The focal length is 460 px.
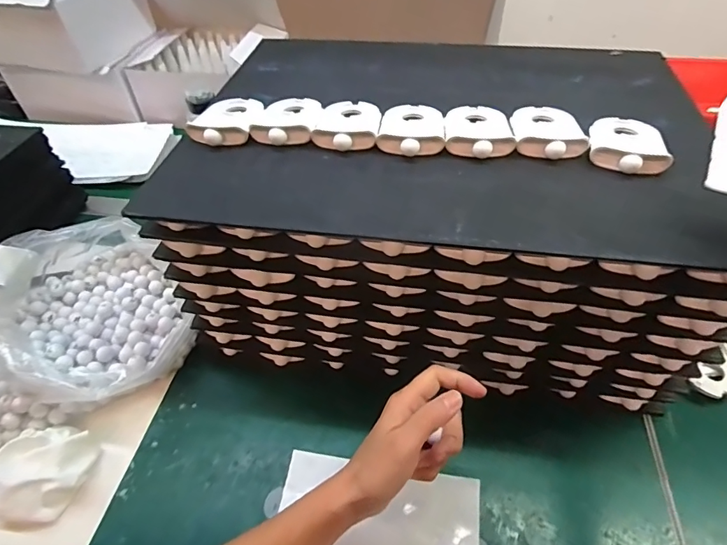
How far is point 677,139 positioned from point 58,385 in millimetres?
607

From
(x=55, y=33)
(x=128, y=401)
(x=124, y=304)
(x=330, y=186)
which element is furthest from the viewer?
(x=55, y=33)

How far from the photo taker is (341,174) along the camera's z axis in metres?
0.38

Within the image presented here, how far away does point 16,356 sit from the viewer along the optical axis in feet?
1.39

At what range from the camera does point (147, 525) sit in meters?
0.39

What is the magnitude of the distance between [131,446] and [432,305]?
321 mm

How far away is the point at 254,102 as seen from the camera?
1.547ft

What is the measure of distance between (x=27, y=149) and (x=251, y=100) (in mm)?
365

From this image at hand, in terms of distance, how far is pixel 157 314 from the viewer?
1.670 feet

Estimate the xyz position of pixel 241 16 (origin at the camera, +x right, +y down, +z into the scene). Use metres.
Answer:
(-0.232, -0.486, 0.871)

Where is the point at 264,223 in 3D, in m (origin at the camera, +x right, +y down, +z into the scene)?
(-0.074, -0.037, 0.344)

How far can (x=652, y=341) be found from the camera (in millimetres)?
388

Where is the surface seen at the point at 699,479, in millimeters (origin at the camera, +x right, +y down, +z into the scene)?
(307, 189, 420)

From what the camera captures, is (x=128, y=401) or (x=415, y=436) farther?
(x=128, y=401)

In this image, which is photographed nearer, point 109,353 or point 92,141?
point 109,353

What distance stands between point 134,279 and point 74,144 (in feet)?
1.28

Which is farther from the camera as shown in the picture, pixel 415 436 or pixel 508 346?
pixel 508 346

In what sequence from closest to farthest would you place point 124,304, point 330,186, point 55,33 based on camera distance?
point 330,186 < point 124,304 < point 55,33

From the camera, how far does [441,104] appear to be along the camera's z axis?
45.4 centimetres

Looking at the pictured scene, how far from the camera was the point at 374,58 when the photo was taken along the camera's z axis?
537mm

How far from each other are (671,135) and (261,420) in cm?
47.5

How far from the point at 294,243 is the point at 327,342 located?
4.94 inches

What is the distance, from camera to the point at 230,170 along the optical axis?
0.40 meters
